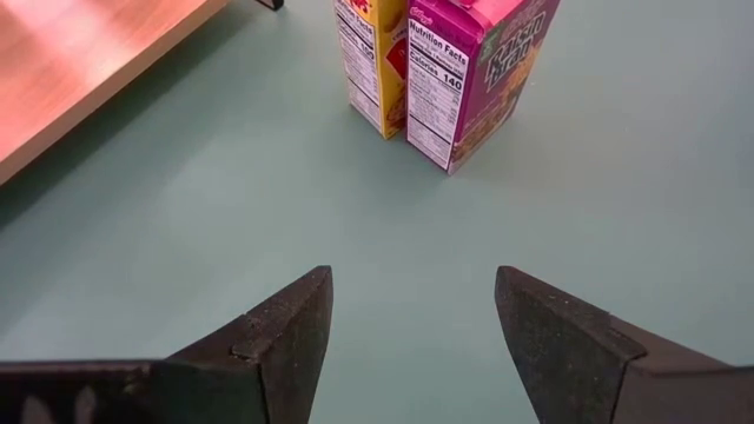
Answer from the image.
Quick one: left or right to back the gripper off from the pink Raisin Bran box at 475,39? Left.
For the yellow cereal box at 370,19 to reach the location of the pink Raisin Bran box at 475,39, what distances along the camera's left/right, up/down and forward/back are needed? Right: 4.4 centimeters, down: 2.2 centimeters, back: 2.7 centimeters.
